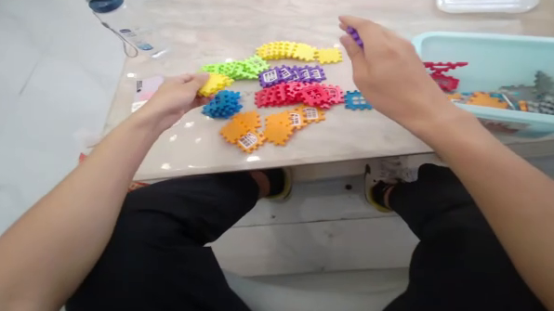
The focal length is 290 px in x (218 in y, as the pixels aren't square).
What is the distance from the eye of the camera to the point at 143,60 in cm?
69.8

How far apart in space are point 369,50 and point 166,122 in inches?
11.83

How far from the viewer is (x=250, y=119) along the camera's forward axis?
0.569m

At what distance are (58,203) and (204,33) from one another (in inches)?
23.07

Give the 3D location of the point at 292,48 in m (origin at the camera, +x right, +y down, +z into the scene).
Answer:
(0.033, -0.300, 0.577)

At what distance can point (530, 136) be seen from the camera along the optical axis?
459mm

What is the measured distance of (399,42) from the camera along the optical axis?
0.259 metres

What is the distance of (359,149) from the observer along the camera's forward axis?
0.535 m

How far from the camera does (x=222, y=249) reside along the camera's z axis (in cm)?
96.3

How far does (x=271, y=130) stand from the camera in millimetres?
547

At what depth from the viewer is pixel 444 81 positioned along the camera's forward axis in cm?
51.0

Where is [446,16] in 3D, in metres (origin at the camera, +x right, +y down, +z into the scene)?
(0.375, -0.400, 0.565)

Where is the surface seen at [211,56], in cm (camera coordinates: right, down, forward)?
(-15.7, -30.4, 63.8)

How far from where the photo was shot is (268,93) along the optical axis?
56.6cm
